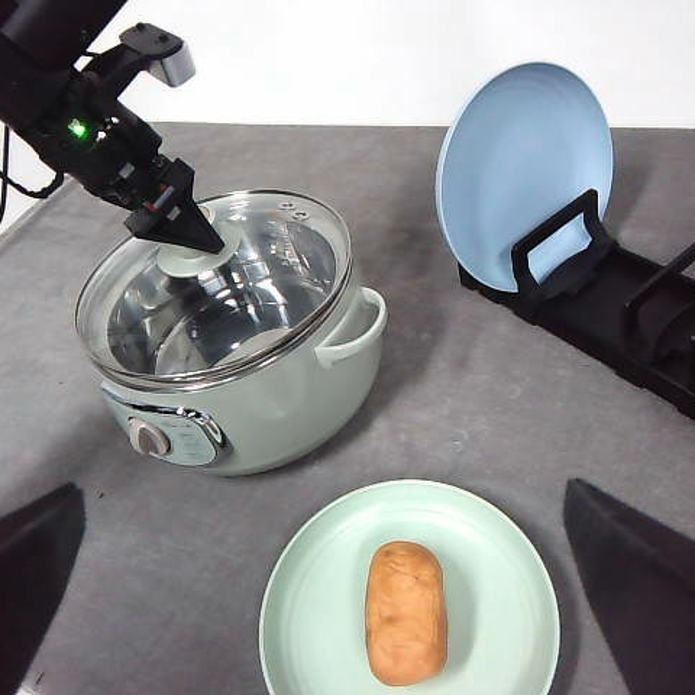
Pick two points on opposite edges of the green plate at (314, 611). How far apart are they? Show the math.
True size ≈ 19.6 cm
Edge pixels: (267, 587), (552, 587)
Size in pixels = 552 − 267 = 285 px
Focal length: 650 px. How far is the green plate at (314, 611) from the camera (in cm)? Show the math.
Depth = focal length × true size ÷ size in pixels = 650 × 19.6 ÷ 285 = 44.7 cm
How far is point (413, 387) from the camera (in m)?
0.60
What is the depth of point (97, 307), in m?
0.59
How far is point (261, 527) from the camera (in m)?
0.54
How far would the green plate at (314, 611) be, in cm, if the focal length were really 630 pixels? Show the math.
Depth = focal length × true size ÷ size in pixels = 630 × 19.6 ÷ 285 = 43.3 cm
